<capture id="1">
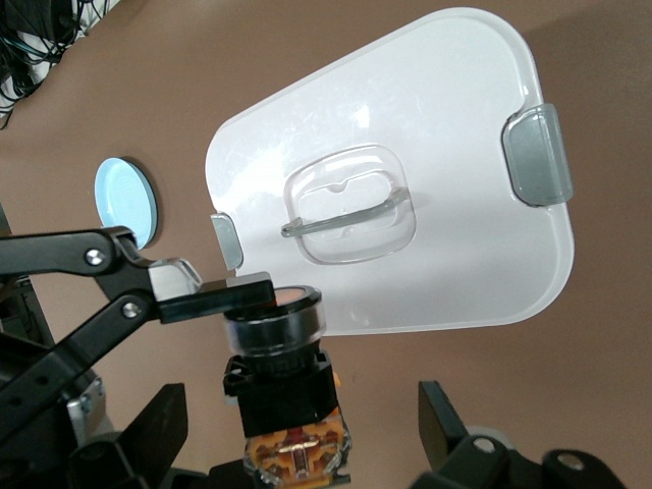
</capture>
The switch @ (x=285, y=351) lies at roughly 8.1in from the camera.
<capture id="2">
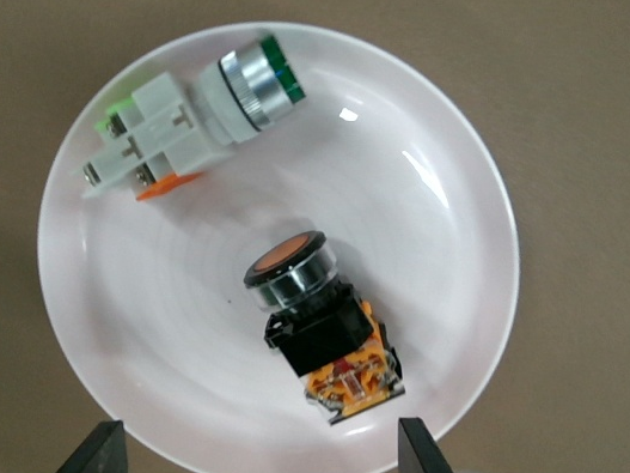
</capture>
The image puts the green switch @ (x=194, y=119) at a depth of 5.8in.
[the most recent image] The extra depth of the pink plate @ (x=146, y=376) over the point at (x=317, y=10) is 1.3in.
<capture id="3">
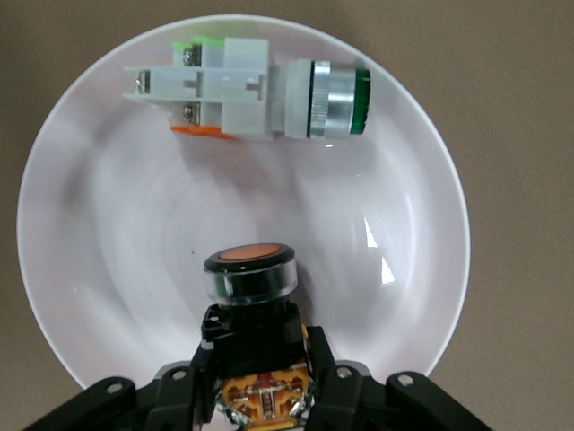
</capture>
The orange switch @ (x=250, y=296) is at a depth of 4.8in.
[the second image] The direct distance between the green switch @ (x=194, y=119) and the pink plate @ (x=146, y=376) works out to 4.8in.
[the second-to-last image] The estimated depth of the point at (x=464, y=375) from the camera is 7.3in.
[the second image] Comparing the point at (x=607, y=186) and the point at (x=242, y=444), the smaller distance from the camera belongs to the point at (x=607, y=186).
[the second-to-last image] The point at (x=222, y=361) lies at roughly 7.9in from the camera.
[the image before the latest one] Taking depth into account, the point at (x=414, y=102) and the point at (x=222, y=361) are 5.2in apart.
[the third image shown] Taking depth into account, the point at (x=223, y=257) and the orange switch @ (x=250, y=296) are 0.8in apart.
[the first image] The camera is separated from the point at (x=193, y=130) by 25.2in.
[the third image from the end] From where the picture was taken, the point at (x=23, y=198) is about 40.8in away.
